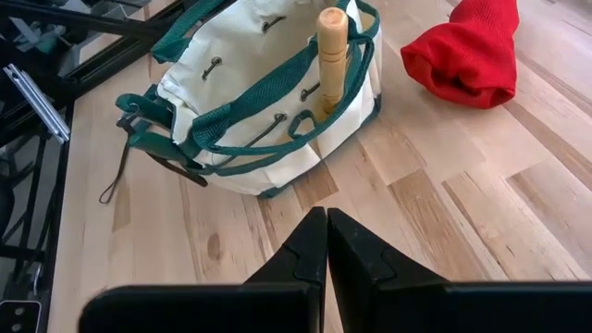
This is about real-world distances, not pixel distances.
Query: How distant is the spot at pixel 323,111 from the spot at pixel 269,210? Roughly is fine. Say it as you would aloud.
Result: Fourteen centimetres
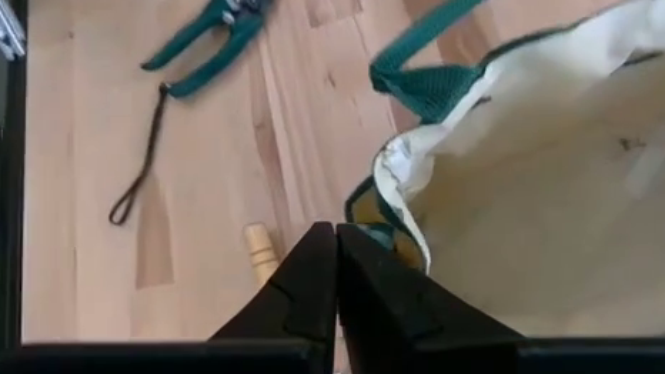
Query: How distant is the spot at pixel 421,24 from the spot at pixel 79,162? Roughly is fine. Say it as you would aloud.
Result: Thirty-two centimetres
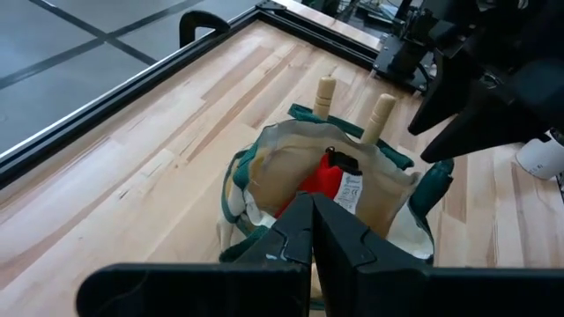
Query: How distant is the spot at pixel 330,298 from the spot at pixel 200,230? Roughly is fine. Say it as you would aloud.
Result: Thirty centimetres
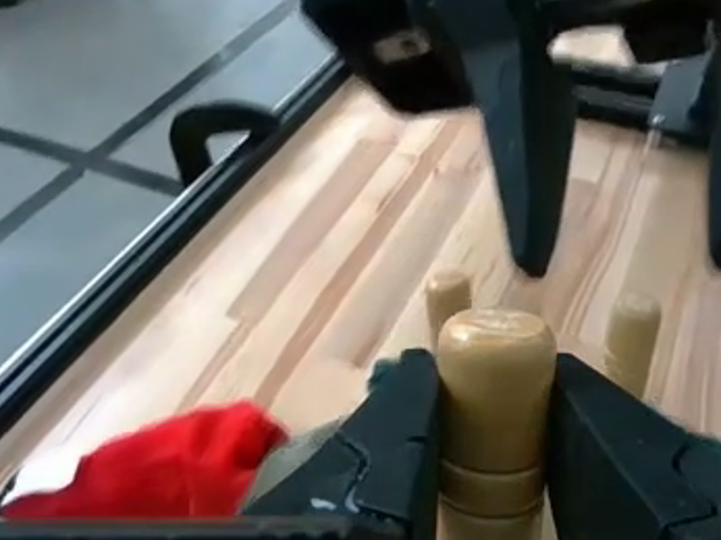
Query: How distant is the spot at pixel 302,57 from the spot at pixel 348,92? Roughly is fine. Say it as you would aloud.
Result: Two hundred eleven centimetres
